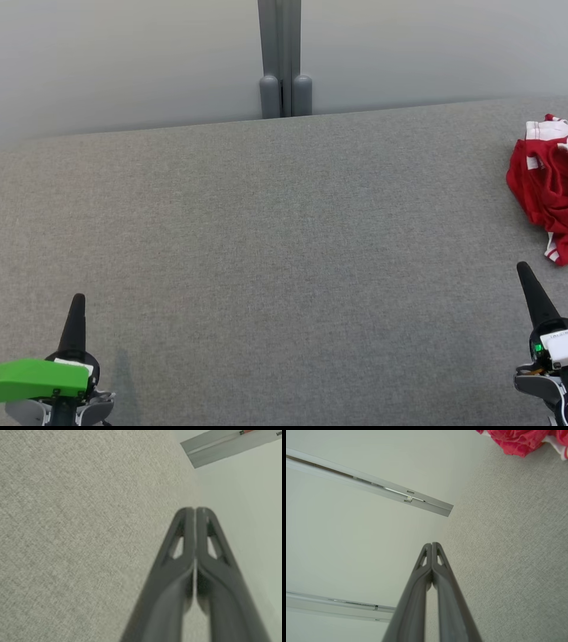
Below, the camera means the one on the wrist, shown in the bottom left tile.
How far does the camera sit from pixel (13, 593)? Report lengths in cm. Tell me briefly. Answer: Pixel (13, 593) sits 18 cm from the camera.
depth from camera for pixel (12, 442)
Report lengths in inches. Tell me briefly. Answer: Pixel (12, 442) lies at roughly 8 in from the camera.
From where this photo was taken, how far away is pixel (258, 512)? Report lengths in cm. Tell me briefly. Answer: The camera sees pixel (258, 512) at a depth of 81 cm.
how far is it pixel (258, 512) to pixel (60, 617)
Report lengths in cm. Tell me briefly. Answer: The distance of pixel (258, 512) from pixel (60, 617) is about 71 cm.
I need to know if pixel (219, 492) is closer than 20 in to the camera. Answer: No.
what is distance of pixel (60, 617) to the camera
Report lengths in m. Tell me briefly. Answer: Measured from the camera, pixel (60, 617) is 0.20 m away.
